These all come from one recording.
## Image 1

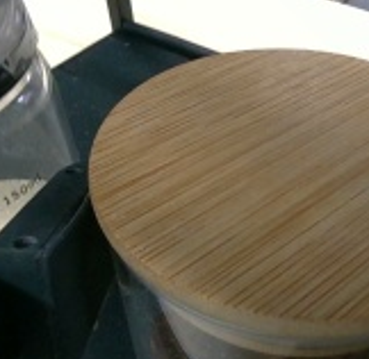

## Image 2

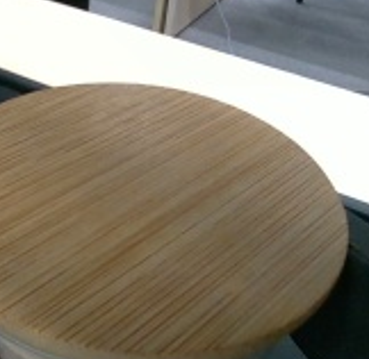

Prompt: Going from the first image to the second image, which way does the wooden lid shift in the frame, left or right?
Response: left

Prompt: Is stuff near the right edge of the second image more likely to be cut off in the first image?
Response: yes

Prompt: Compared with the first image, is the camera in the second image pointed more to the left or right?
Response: right

